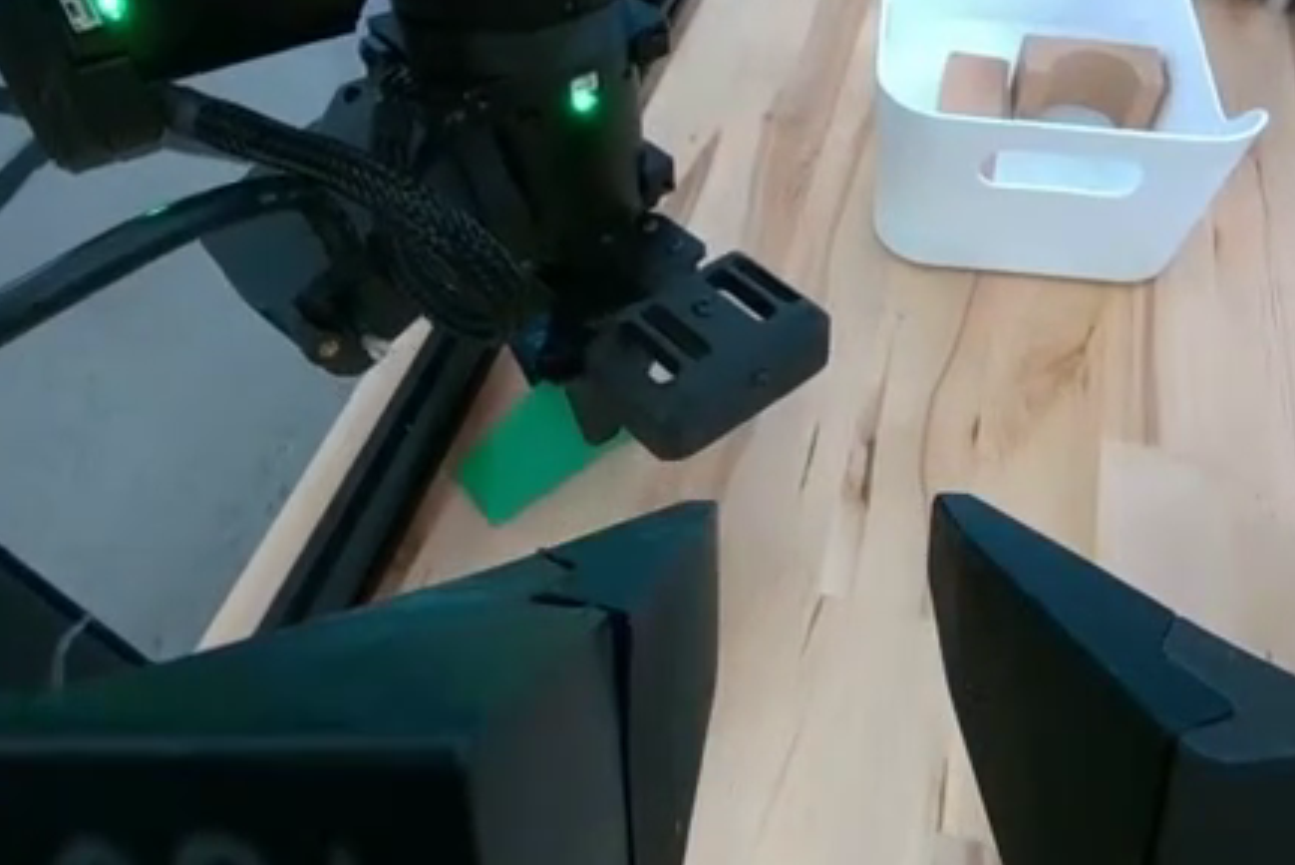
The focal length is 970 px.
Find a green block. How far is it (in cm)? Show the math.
Position in the image: (530, 453)
Edge pixels: (509, 412), (559, 483)
Span in pixels = √((559 − 509)² + (483 − 412)²) = 87 px
True span ≈ 3.2 cm
Distance from the camera = focal length × true span / span in pixels = 970 × 3.2 / 87 = 35.7 cm
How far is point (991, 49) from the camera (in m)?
0.475
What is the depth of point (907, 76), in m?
0.458
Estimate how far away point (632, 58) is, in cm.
23.6
